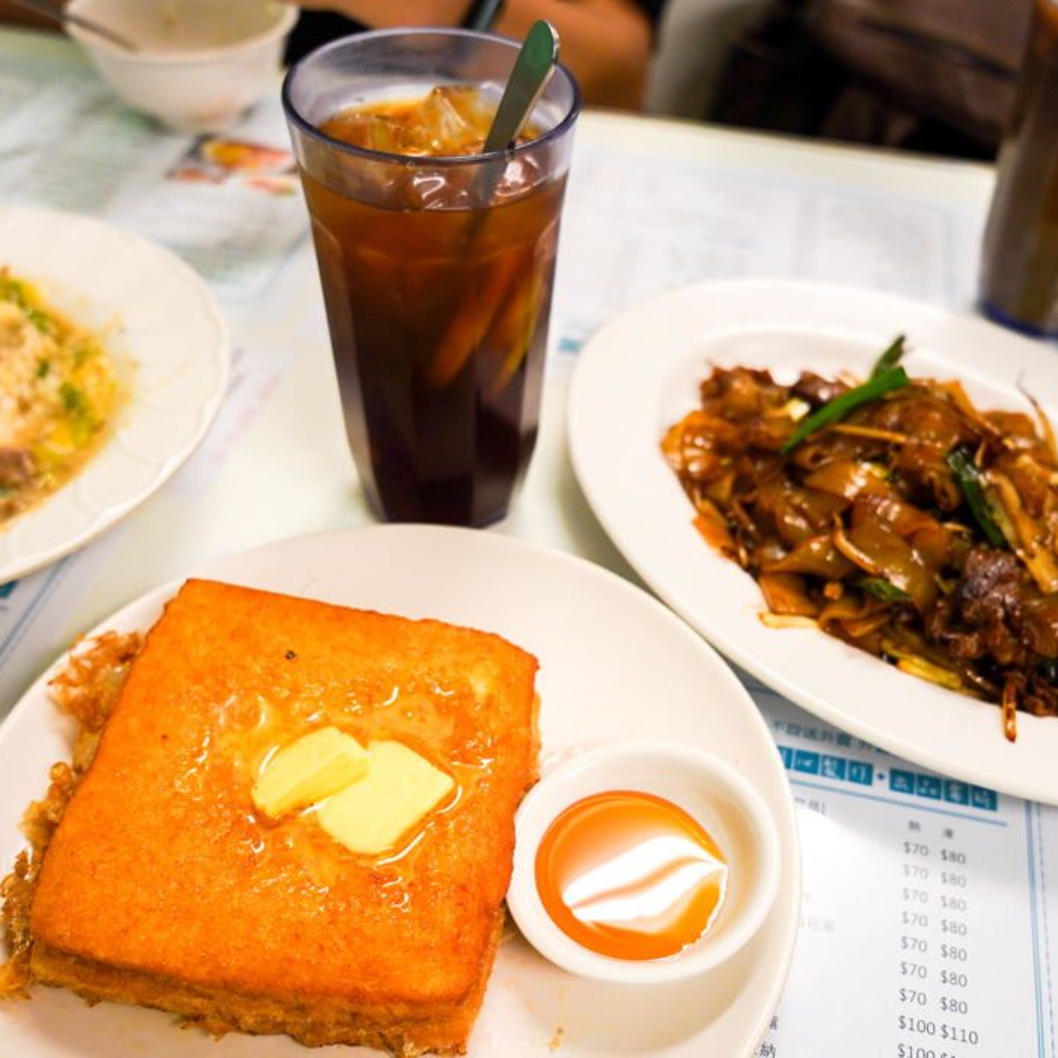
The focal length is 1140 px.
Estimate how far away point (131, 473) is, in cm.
34.2
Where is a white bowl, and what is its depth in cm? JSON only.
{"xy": [700, 802], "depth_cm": 30.5}
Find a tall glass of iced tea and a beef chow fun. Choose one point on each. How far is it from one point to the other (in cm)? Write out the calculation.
Tall glass of iced tea: at (431, 261), depth ≈ 31.0 cm
Beef chow fun: at (947, 541), depth ≈ 36.2 cm
Offset across the image ≈ 17.4 cm
Depth offset = 36.2 − 31.0 = 5.2 cm
Distance = √(offset across the image² + depth offset²) = √(17.4² + 5.2²) = 18.2 cm
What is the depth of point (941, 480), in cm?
37.4
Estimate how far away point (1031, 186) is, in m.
0.462
